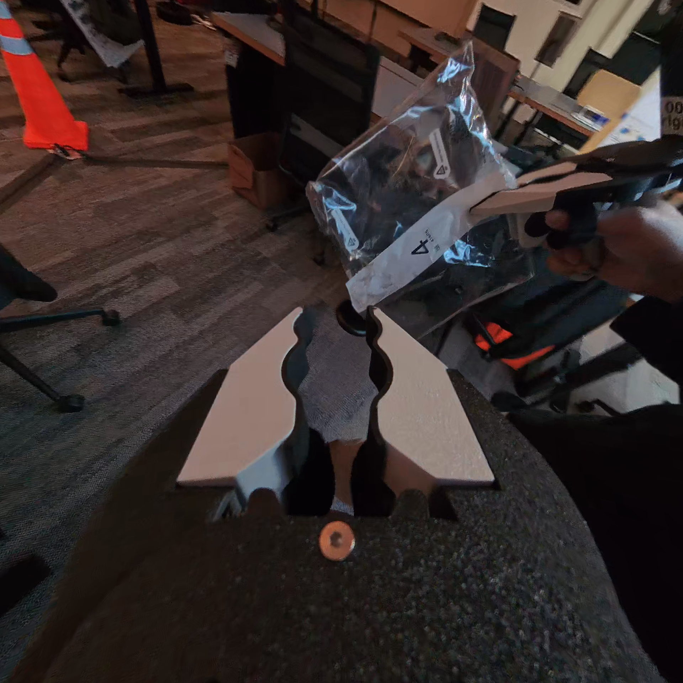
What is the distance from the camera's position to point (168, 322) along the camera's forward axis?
1345mm

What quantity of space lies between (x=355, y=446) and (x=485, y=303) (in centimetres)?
77.8

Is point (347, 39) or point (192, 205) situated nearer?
point (347, 39)

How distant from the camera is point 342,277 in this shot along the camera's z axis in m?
1.788

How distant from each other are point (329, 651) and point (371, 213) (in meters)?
0.272

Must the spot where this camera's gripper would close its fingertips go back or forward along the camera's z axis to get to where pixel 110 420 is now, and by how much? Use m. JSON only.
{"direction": "forward", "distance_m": 0.929}

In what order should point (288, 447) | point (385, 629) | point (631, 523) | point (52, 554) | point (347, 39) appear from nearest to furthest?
point (385, 629) → point (288, 447) → point (631, 523) → point (52, 554) → point (347, 39)

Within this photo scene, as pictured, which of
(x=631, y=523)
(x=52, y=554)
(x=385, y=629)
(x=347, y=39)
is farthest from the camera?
(x=347, y=39)

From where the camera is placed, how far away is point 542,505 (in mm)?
59

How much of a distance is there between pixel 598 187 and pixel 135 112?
10.117 ft

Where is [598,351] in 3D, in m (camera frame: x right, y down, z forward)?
(1.766, 0.072, 1.969)

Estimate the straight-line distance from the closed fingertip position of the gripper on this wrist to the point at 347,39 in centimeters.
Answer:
134.9

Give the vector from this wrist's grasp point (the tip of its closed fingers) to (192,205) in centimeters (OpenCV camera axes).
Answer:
(-93.3, -84.1, 164.8)

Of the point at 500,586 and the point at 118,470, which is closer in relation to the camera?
the point at 500,586

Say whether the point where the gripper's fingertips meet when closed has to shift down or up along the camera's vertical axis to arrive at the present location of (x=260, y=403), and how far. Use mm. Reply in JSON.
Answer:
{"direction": "down", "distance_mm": 32}

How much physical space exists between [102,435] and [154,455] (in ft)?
4.345

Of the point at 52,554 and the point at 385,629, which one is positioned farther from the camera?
the point at 52,554

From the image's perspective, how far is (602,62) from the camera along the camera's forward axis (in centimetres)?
292.5

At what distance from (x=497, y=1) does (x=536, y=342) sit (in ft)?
18.388

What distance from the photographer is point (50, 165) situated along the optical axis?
168.5 centimetres

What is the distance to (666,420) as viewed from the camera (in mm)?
248

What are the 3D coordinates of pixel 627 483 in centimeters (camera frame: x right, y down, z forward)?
(17.9, 8.9, 17.9)

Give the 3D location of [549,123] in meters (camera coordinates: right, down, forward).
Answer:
(2.034, -2.132, 2.803)

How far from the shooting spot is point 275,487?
7.0 centimetres

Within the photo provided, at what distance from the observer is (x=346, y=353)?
1.497m

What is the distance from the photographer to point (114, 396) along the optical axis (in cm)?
112.8

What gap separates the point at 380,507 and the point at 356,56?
1.398 metres
